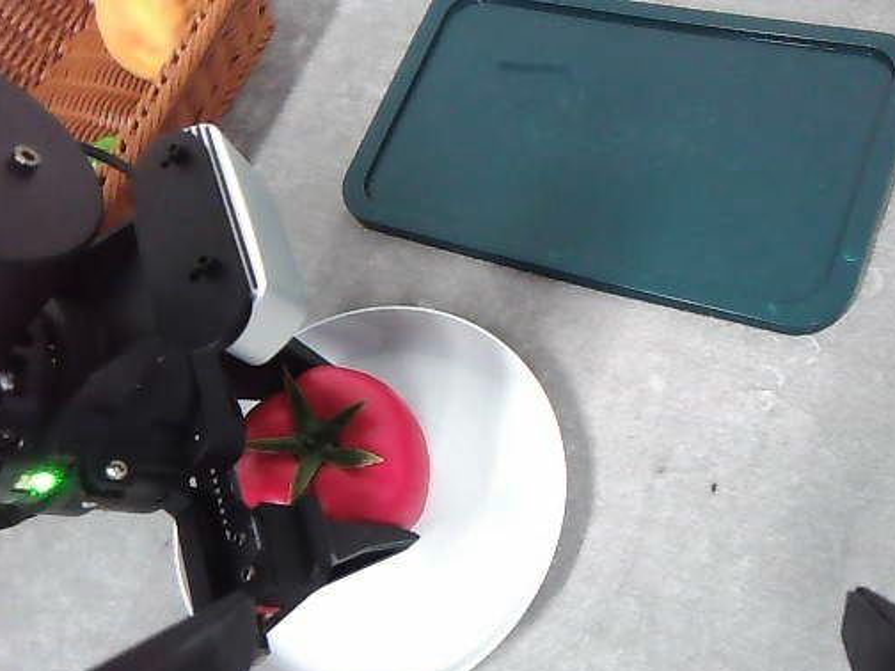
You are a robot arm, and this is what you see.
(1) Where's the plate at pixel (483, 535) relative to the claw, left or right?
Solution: left
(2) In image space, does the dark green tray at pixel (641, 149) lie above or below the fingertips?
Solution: Above
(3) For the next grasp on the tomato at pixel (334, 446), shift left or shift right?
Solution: left
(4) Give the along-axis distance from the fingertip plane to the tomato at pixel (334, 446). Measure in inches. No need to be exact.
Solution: 6
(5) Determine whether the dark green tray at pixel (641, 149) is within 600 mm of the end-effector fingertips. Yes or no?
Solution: Yes
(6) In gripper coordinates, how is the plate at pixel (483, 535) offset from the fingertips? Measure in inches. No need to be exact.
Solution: left by 1, then down by 4, then forward by 8
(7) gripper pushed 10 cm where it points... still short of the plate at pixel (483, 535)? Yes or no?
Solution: Yes
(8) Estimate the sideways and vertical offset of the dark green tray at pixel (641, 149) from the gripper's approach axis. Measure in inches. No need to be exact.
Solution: right by 2, then up by 2
